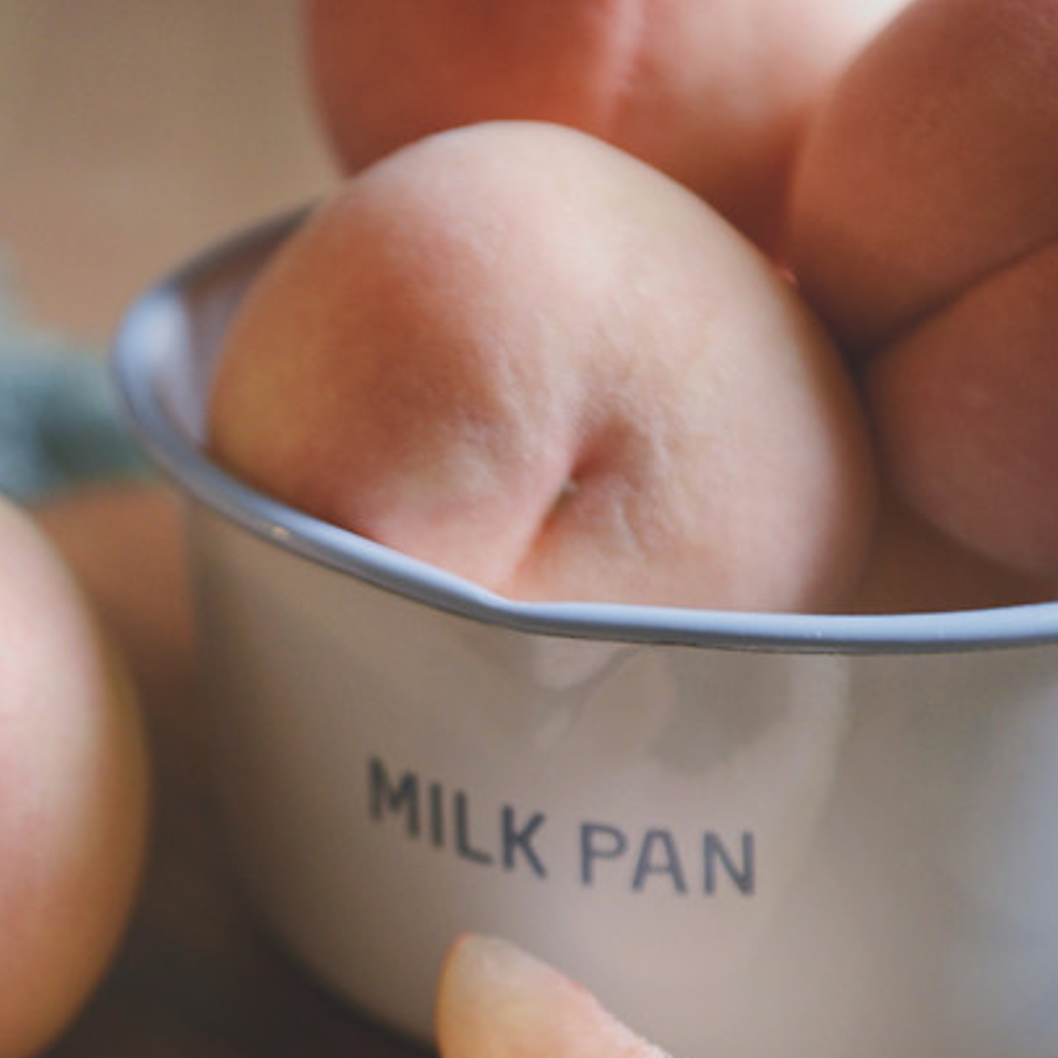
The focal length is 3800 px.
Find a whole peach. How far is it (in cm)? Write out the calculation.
Position in the image: (548, 381)
Opposite edges: (251, 287), (871, 486)
Apparent size = √((871 − 251)² + (486 − 287)²) = 651 px
True size ≈ 7.3 cm
Distance = focal length × true size / apparent size = 3800 × 7.3 / 651 = 42.6 cm
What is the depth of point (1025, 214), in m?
0.42
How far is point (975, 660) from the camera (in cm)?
41.7
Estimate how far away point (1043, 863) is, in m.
0.44
